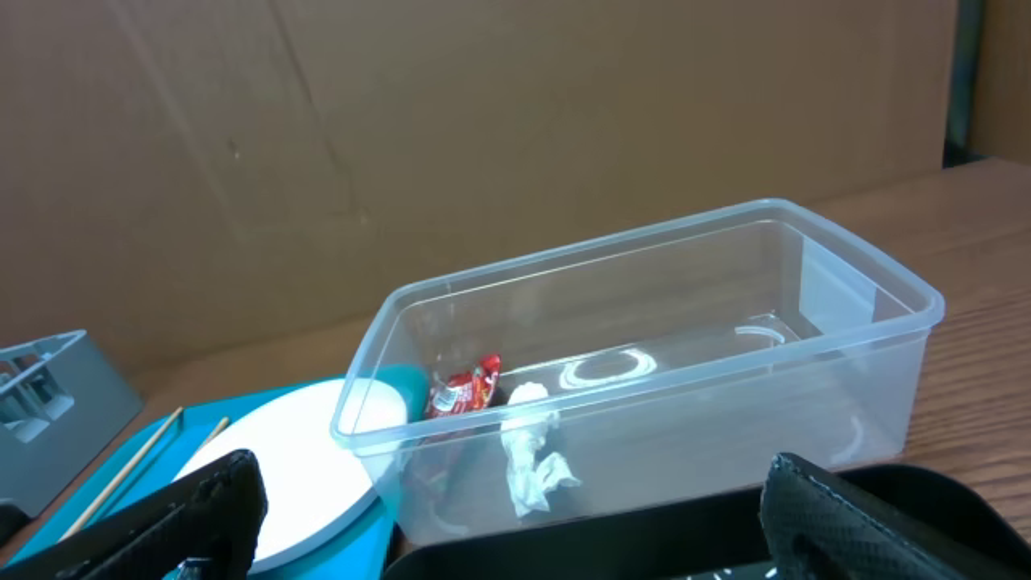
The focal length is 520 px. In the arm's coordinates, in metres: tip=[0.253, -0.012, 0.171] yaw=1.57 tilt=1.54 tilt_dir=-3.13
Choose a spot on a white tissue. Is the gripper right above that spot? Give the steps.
White tissue: at (535, 477)
Spot straight below the gripper: below the picture
Gap right in the picture ≈ -0.025 m
Gap up in the picture ≈ 0.143 m
Picture right, in the arm's axes = (cos(yaw), sin(yaw)) = (cos(1.57), sin(1.57)) = (0.001, 1.000)
Picture up, in the arm's axes = (-sin(yaw), cos(yaw)) = (-1.000, 0.001)
Move = gap right * picture right + gap up * picture up = -0.025 * (0.001, 1.000) + 0.143 * (-1.000, 0.001) = (-0.143, -0.025) m
New position = tip + move = (0.253, -0.012) + (-0.143, -0.025) = (0.110, -0.037) m
Distance to move = sqrt((-0.143)^2 + (-0.025)^2) = 0.145 m
Lined up (within 0.02 m)? 0.145 >= 0.02, so no
